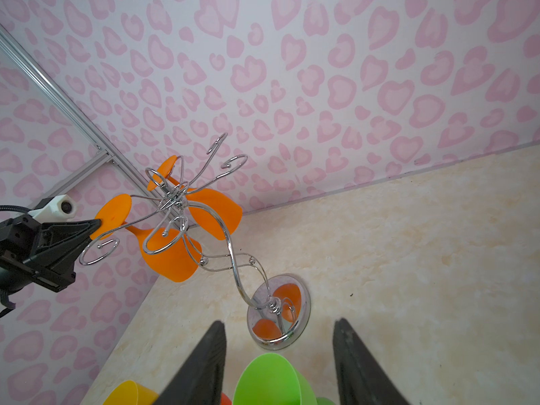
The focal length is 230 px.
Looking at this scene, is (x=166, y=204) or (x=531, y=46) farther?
(x=531, y=46)

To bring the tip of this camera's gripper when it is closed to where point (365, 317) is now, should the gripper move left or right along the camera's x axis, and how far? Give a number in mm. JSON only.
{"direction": "right", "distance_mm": 167}

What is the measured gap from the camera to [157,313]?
0.699 meters

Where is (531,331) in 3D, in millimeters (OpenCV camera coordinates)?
(342, 157, 284)

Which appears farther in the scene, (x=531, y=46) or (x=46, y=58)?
(x=46, y=58)

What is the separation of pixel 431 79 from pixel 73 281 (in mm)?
735

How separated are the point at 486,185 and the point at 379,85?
0.295 m

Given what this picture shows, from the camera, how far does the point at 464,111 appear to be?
1.587 feet

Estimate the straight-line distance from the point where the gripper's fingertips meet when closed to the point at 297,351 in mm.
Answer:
385

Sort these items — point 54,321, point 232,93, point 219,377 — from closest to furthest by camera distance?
1. point 219,377
2. point 232,93
3. point 54,321

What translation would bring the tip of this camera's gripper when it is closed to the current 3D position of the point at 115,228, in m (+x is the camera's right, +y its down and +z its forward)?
(-0.217, -0.017, 0.228)

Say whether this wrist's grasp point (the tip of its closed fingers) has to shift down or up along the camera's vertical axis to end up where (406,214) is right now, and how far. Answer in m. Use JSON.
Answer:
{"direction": "up", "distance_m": 0.025}

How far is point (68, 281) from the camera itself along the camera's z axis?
343mm

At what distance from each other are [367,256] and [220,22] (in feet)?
1.918

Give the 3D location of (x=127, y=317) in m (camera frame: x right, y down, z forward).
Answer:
(-0.498, 0.376, 0.807)

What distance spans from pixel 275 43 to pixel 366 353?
1.903 feet

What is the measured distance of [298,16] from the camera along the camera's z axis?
0.468 metres

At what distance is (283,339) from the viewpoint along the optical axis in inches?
16.81

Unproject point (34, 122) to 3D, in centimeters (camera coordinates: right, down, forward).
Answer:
(-70.0, -22.4, 69.7)

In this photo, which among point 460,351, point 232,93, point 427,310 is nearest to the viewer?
point 460,351

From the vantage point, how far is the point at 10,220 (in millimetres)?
314

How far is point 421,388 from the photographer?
0.299 metres

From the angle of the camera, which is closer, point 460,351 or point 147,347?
point 460,351

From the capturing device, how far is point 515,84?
0.432 metres

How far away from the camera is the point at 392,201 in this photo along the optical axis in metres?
0.544

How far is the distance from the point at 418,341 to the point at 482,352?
74 mm

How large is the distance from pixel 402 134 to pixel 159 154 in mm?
768
